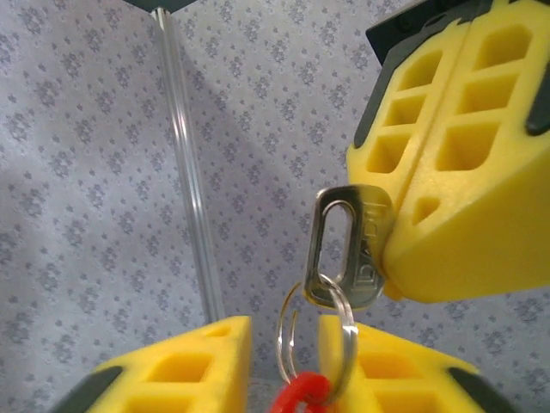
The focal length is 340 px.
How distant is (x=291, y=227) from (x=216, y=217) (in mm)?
215

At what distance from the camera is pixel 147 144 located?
798 millimetres

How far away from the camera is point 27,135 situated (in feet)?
1.878

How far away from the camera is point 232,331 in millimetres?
79

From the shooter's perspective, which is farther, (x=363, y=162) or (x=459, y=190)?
(x=363, y=162)

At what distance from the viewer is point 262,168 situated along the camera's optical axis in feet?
2.653

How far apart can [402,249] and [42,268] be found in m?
0.671

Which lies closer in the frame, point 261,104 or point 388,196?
point 388,196

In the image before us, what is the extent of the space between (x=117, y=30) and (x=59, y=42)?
0.154m

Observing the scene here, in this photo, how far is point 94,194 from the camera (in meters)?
0.669

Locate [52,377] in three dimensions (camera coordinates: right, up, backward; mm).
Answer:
(-384, -289, -566)

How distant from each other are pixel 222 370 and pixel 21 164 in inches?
26.01

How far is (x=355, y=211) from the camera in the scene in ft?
0.217

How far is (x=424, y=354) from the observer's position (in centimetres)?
6.8

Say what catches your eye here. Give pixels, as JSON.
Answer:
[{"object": "keyring", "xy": [302, 398]}, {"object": "key", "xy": [344, 249]}]

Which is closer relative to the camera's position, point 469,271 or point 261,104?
point 469,271

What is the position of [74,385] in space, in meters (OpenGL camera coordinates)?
(-0.366, -0.317, -0.595)

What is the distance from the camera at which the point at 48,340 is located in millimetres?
567
